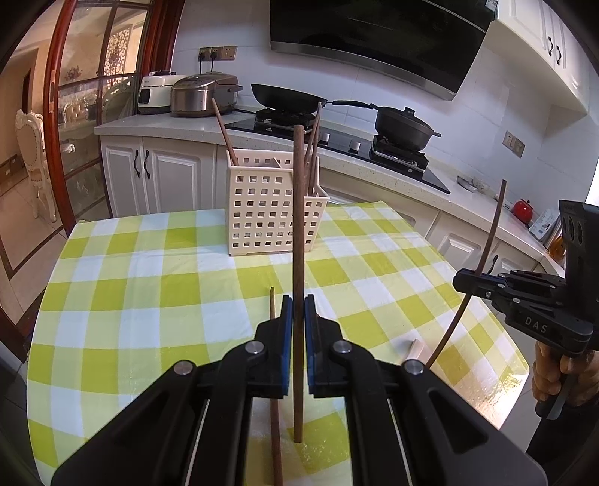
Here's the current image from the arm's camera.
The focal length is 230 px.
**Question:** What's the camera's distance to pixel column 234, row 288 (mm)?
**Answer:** 301

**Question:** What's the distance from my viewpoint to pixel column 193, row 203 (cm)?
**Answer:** 83.0

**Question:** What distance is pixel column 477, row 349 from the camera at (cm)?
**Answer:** 27.5

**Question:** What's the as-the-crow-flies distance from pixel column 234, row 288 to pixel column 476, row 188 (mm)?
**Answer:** 1088

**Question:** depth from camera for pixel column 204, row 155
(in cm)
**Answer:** 69.5

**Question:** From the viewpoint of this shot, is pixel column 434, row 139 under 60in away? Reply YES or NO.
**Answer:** YES

